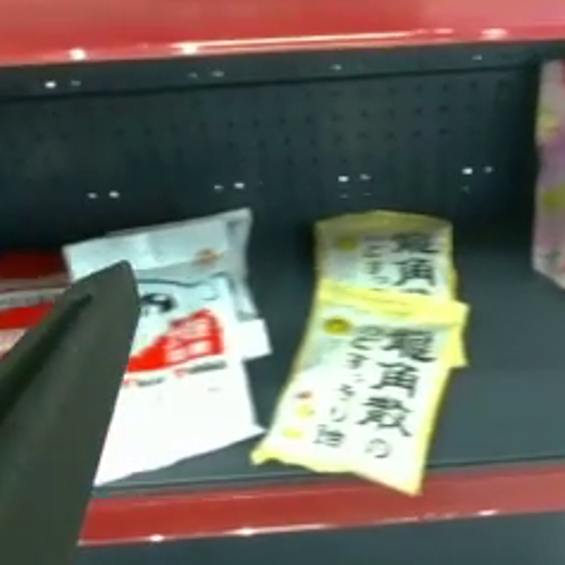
Operator: If a detector's box for the white packet at pixel (175, 342) landed squarely on the yellow packet at pixel (373, 354), is the box displaced to the left or right of where it belongs?
Robot: right
Operator: Going left to right through the image, is the white packet at pixel (175, 342) the first of the yellow packet at pixel (373, 354) and the white packet at pixel (175, 342) you would count?
Robot: yes
